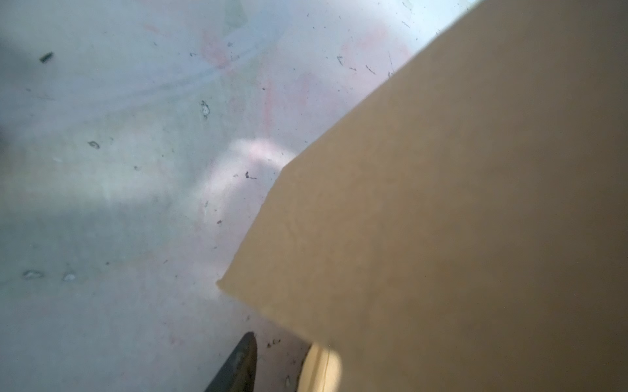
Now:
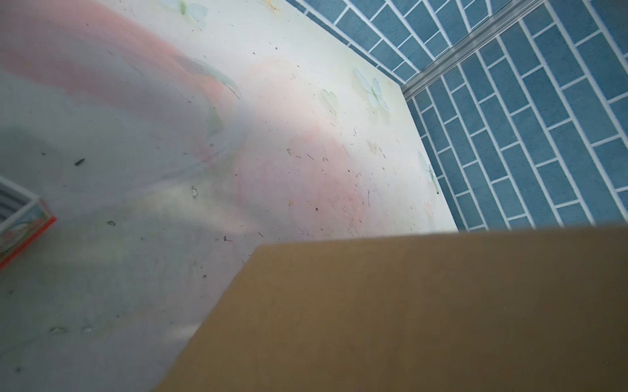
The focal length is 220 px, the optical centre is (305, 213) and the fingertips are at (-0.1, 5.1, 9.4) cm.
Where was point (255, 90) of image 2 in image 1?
out of view
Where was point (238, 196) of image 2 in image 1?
[266, 118]
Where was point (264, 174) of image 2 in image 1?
[303, 90]
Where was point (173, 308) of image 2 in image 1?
[178, 260]
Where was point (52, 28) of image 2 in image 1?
out of view
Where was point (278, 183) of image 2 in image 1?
[322, 104]
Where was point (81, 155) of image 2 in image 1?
[49, 47]
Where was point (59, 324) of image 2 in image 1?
[34, 267]
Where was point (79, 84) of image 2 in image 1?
out of view
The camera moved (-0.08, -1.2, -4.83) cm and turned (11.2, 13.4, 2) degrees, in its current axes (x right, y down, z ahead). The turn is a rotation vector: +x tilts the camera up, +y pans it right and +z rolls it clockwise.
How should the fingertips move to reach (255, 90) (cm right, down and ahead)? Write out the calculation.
Same point in image 1: out of view, so can't triangulate
Depth ≈ 22.7 cm
Right of the camera ≈ -5.2 cm
Down from the camera ≈ -11.9 cm
Offset = (right, down, depth) − fingertips = (-5.2, -11.9, 22.7) − (-0.1, 5.1, 9.4) = (-5.1, -17.0, 13.3) cm
Between the fingers? no
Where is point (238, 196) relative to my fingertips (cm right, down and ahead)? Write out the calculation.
Same point in image 1: (266, 118)
Lens distortion: small, but non-square pixels can throw off triangulation
Depth ≈ 17.5 cm
Right of the camera = (x − centre x) × depth ÷ focal length = (238 − 305) × 17.5 ÷ 220 = -5.3 cm
Down from the camera = (y − centre y) × depth ÷ focal length = (196 − 213) × 17.5 ÷ 220 = -1.4 cm
Offset = (right, down, depth) − fingertips = (-5.3, -1.4, 17.5) − (-0.1, 5.1, 9.4) = (-5.2, -6.5, 8.1) cm
Between the fingers? no
